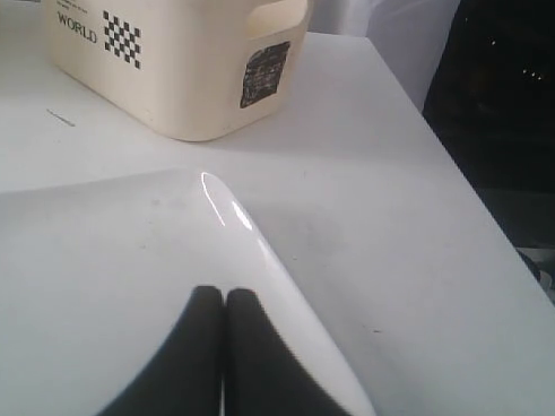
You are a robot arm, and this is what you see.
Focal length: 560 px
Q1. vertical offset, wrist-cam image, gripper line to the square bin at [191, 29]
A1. 0.031 meters up

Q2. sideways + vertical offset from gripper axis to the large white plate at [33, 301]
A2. 0.106 meters to the left, 0.106 meters down

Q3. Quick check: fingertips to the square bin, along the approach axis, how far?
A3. 0.304 meters

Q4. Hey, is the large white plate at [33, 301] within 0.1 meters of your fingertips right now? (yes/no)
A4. No

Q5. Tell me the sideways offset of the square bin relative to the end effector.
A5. 0.018 meters to the left

